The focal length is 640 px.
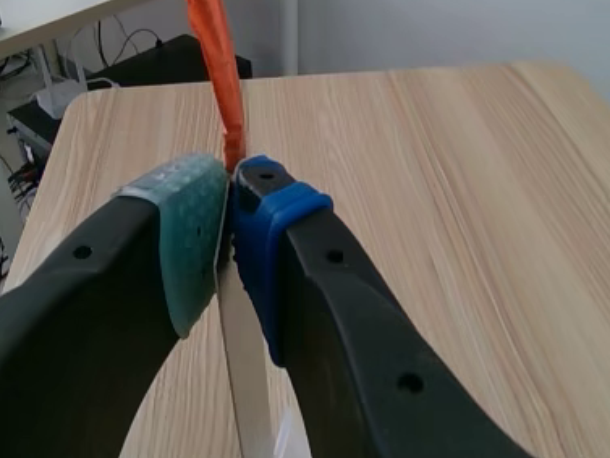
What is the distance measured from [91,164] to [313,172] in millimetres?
220

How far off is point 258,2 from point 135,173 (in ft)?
2.66

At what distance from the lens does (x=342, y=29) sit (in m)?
1.23

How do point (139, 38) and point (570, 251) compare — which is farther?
point (139, 38)

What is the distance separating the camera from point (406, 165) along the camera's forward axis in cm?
61.3

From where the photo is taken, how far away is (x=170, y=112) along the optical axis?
2.250ft

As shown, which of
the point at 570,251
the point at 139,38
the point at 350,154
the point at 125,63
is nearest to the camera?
the point at 570,251

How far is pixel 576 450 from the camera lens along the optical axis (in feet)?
1.32

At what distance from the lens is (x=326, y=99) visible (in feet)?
2.29

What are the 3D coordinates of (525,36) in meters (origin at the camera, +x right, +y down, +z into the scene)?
(0.347, -0.304, 0.980)

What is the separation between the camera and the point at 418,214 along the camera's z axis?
0.56 meters

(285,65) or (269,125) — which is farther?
(285,65)

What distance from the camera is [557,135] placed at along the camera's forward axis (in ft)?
2.12

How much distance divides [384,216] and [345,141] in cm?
11.6

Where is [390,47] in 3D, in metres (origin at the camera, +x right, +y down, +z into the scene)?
(0.161, -0.342, 1.173)

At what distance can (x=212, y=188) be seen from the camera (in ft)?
0.38

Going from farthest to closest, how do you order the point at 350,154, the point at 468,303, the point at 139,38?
the point at 139,38
the point at 350,154
the point at 468,303

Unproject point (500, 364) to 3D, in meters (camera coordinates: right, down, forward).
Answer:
(0.134, 0.092, 0.449)

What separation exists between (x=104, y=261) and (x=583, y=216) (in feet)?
1.79

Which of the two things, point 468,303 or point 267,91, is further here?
point 267,91

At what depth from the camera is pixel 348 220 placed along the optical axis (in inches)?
21.92

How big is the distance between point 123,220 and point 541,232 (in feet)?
1.66

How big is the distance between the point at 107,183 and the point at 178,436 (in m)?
0.28
